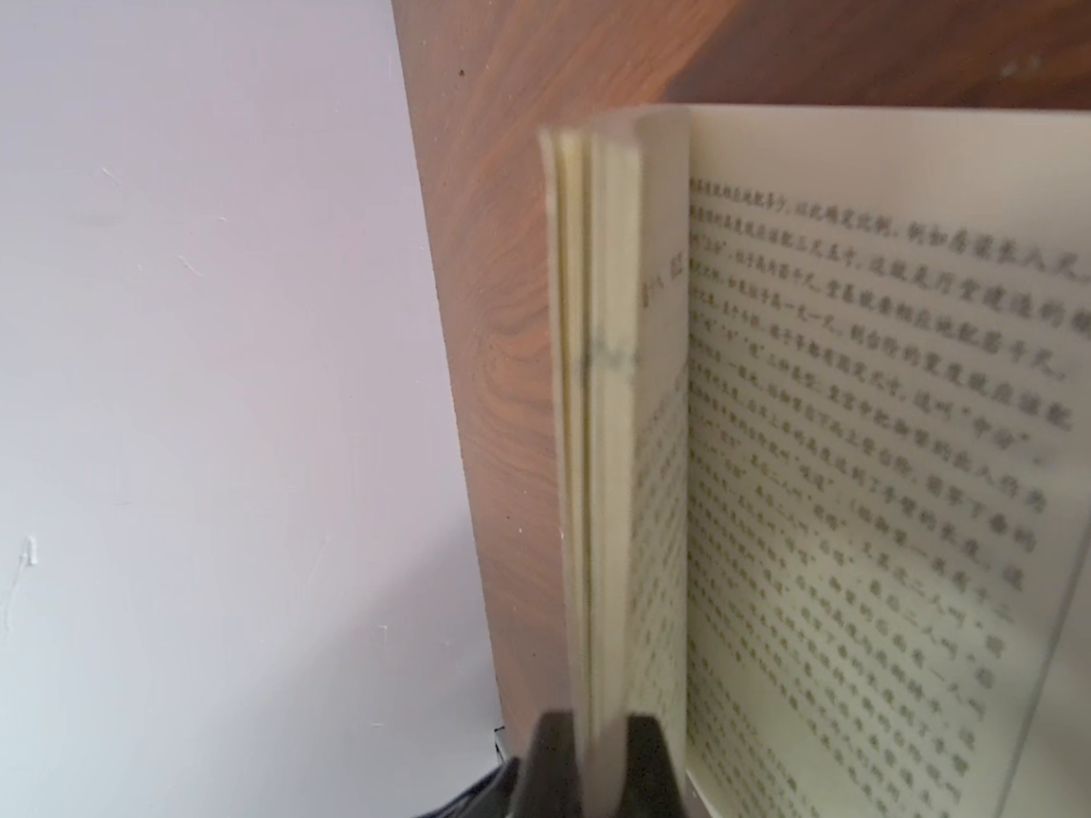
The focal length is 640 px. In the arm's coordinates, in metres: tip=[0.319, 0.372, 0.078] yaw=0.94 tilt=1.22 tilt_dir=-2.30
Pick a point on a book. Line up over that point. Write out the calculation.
Book: at (936, 347)
Where the gripper would land: (901, 633)
Offset right in the picture ~ -0.004 m
Offset up in the picture ~ 0.049 m
Picture right, in the arm's axes = (cos(yaw), sin(yaw)) = (cos(0.94), sin(0.94)) = (0.590, 0.808)
Picture up, in the arm's axes = (-sin(yaw), cos(yaw)) = (-0.808, 0.590)
Move = offset right * picture right + offset up * picture up = -0.004 * (0.590, 0.808) + 0.049 * (-0.808, 0.590) = (-0.042, 0.026) m
New position = tip + move = (0.319, 0.372) + (-0.042, 0.026) = (0.277, 0.398) m
Length of the move = sqrt((-0.042)**2 + 0.026**2) = 0.049 m
Lined up before the move (within 0.02 m)? 0.049 >= 0.02, so no
